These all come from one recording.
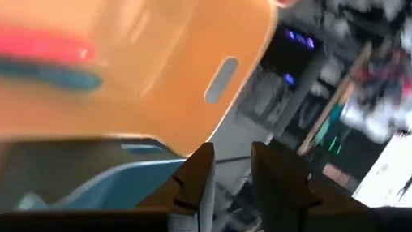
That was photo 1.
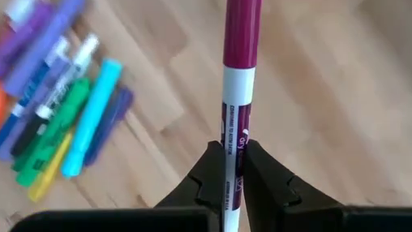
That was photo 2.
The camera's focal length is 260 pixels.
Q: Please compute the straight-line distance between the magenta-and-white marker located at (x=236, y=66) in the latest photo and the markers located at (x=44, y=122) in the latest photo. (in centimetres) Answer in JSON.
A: {"result_cm": 23}
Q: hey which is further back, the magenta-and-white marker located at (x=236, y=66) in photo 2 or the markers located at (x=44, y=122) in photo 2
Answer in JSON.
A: {"result": "markers"}
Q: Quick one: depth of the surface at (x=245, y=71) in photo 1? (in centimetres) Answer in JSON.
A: {"result_cm": 23}
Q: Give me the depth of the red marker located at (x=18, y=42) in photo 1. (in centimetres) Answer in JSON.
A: {"result_cm": 14}
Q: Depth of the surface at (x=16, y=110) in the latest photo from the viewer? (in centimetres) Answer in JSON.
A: {"result_cm": 25}
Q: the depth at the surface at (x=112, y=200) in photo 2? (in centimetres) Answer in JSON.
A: {"result_cm": 27}
